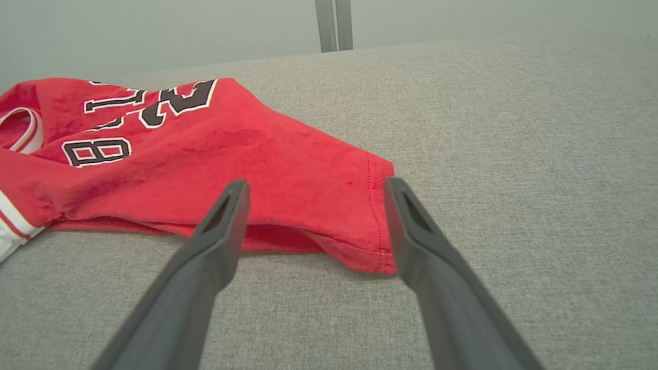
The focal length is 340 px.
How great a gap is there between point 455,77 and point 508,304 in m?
0.25

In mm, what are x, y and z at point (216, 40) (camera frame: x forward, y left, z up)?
(756, 265, 342)

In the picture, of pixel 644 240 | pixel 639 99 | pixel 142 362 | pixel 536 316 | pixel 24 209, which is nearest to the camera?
pixel 142 362

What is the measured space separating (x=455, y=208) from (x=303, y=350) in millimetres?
130

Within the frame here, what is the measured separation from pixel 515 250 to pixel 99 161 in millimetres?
324

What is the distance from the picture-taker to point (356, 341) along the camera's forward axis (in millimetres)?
186

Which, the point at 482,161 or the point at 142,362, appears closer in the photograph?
the point at 142,362

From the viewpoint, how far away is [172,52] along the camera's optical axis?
30.64 inches

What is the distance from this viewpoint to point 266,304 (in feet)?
0.66

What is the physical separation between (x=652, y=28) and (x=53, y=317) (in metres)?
1.05

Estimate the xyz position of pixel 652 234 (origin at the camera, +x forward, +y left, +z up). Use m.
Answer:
(0.209, -0.192, -0.029)

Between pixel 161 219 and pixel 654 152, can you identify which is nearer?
pixel 161 219

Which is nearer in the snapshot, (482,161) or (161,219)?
(161,219)

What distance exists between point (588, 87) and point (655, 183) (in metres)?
0.13

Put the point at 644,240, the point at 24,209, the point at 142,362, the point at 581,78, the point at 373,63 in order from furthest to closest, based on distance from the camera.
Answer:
the point at 373,63 → the point at 581,78 → the point at 24,209 → the point at 644,240 → the point at 142,362

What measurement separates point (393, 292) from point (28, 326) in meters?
0.23

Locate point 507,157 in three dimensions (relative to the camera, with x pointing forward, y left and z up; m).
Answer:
(0.261, -0.134, 0.021)

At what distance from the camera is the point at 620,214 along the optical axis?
22.0cm

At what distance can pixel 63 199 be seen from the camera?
0.23m

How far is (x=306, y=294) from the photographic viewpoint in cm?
20.2

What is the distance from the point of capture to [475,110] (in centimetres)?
30.8

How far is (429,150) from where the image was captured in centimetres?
27.3

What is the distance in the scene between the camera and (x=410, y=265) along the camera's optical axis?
0.09 m
